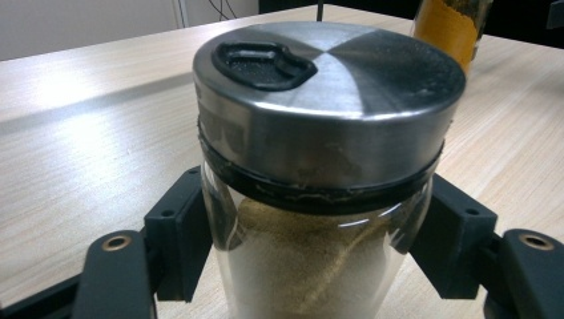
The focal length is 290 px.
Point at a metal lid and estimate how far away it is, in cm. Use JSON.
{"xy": [339, 129], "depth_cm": 5.3}
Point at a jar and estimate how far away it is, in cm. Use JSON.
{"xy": [448, 24], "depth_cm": 33.5}
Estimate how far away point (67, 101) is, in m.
0.37
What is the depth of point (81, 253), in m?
0.19
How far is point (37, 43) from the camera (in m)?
1.12
